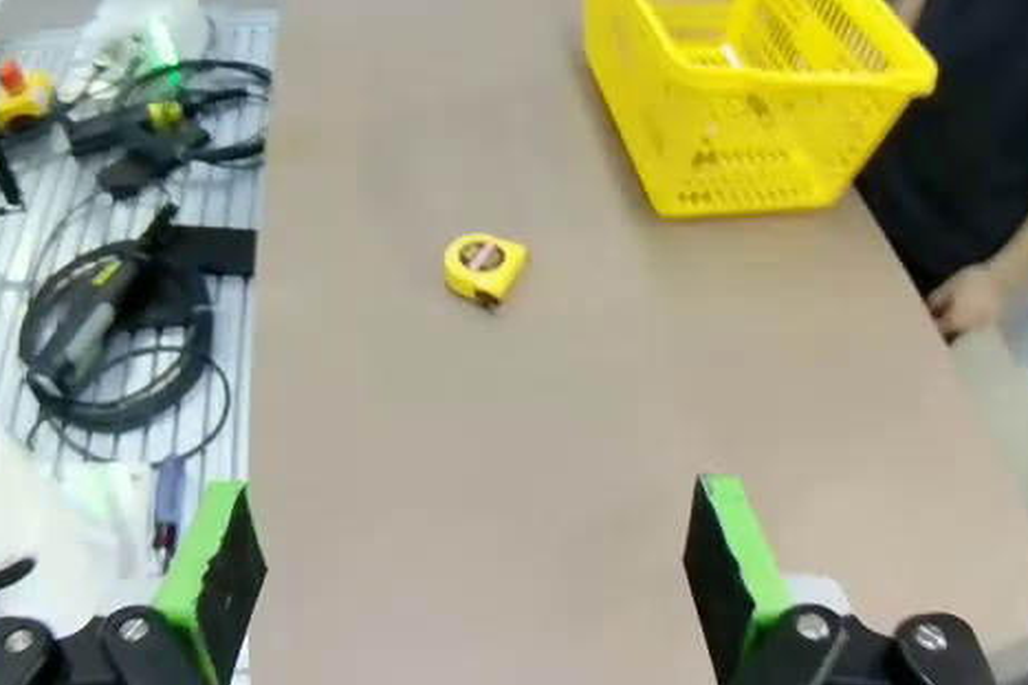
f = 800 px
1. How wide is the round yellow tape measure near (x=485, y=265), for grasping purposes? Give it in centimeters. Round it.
Around 6 cm.
